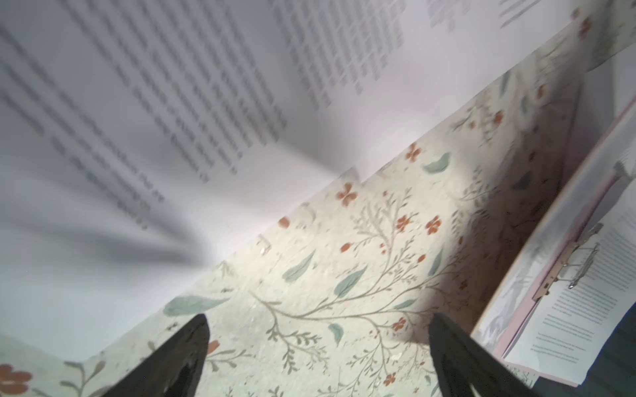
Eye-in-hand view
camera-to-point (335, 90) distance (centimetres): 11.6
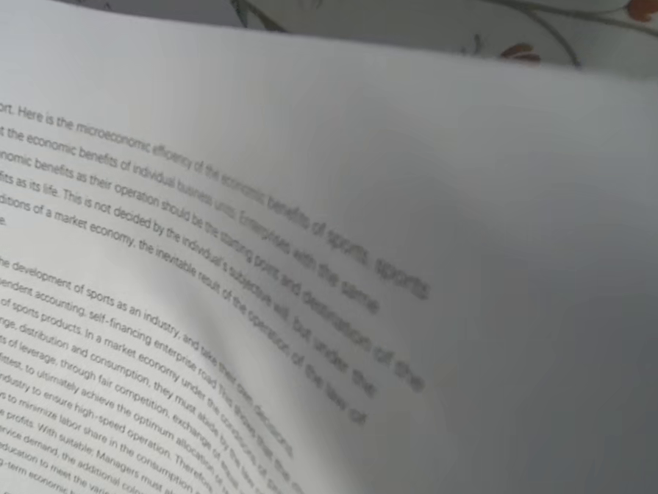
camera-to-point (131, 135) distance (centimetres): 15.2
